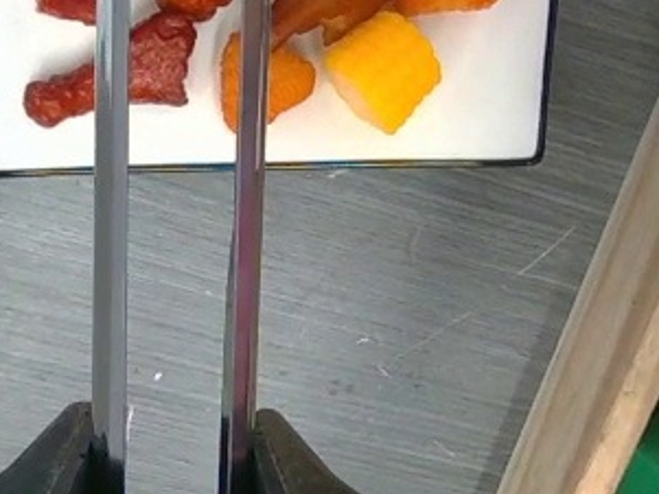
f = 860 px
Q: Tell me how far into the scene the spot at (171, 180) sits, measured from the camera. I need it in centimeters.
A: 33.0
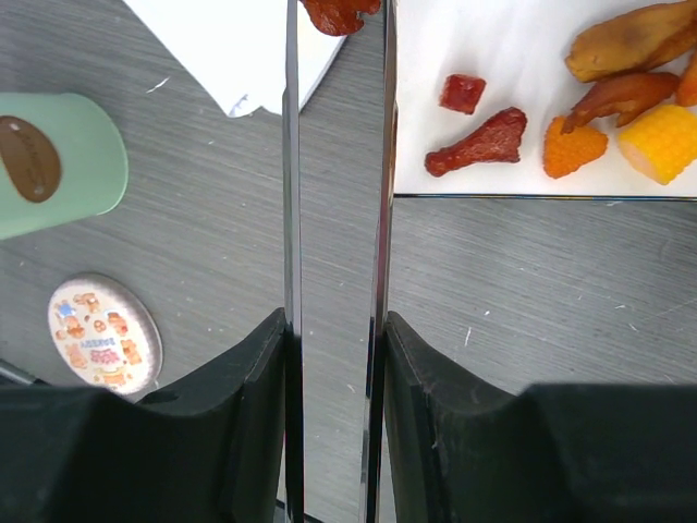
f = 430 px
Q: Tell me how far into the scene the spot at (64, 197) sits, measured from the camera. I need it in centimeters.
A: 31.9
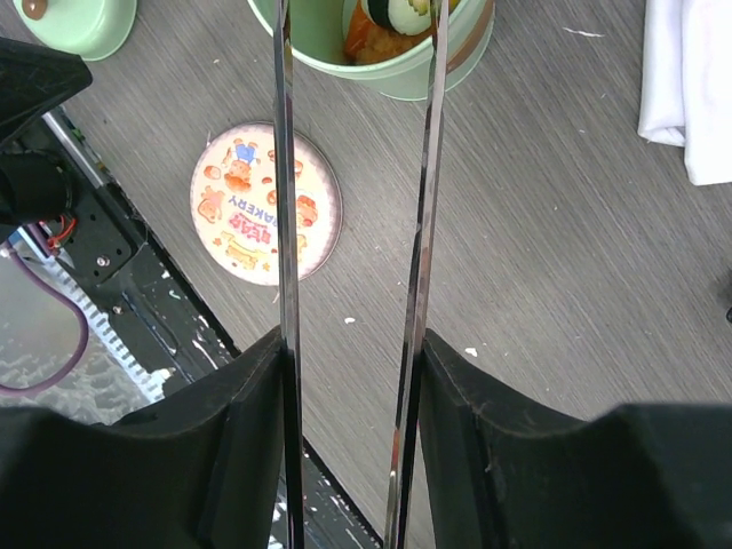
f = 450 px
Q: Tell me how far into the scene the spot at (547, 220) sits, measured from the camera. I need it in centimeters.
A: 32.7
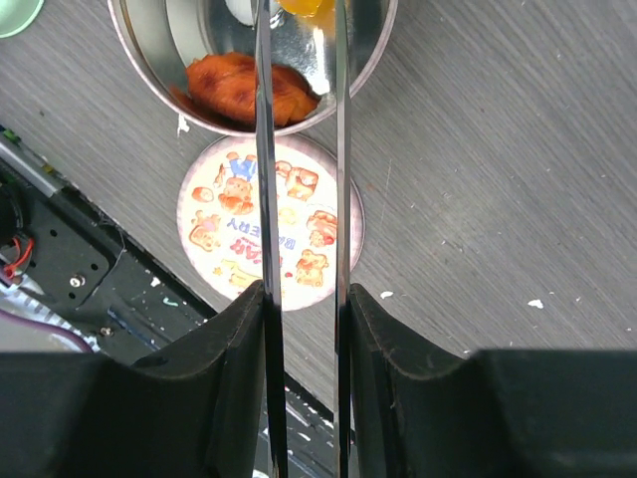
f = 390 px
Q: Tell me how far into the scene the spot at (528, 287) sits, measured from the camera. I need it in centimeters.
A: 27.5
